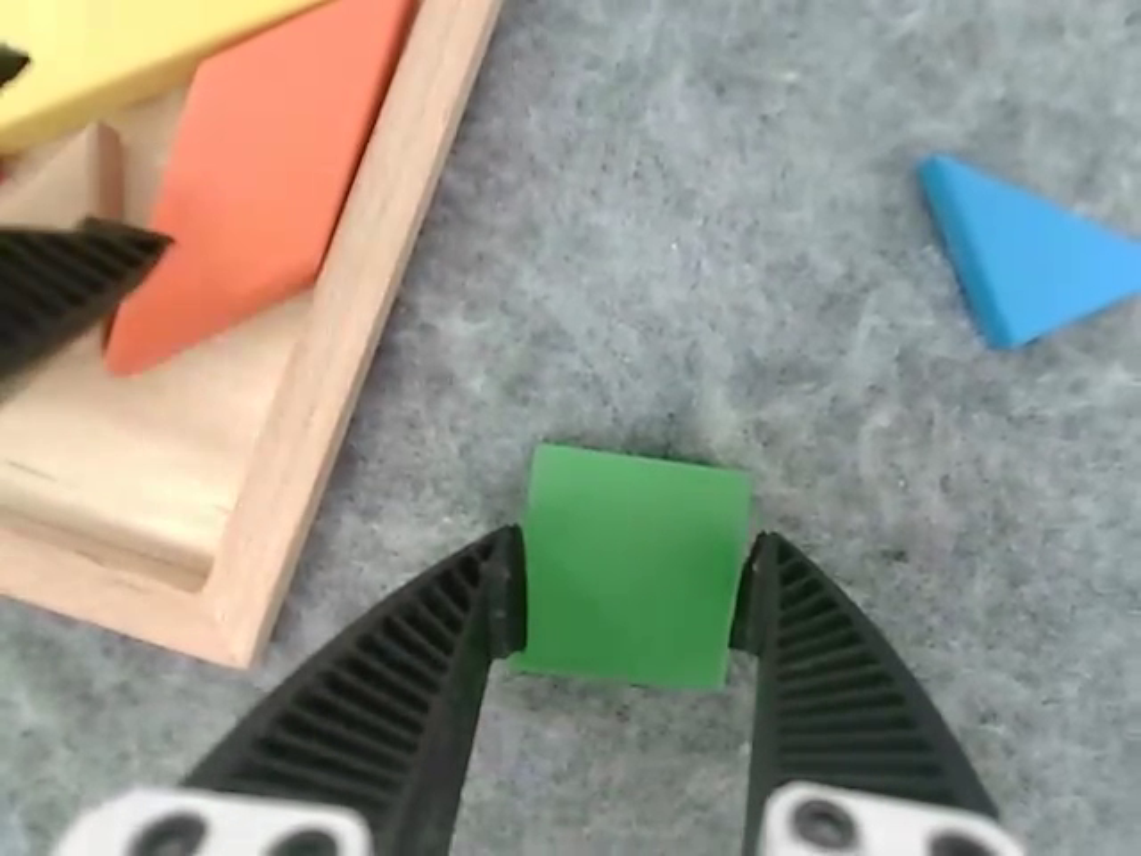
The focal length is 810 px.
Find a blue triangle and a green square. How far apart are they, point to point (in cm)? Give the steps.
Blue triangle: at (1034, 257), depth ≈ 13.6 cm
Green square: at (633, 560), depth ≈ 12.9 cm
Offset across the image ≈ 8.4 cm
Depth offset = 13.6 − 12.9 = 0.7 cm
Straight-line distance = √(offset across the image² + depth offset²) = √(8.4² + 0.7²) = 8.4 cm
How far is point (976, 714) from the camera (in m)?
0.145
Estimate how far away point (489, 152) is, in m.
0.139
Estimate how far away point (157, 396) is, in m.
0.134
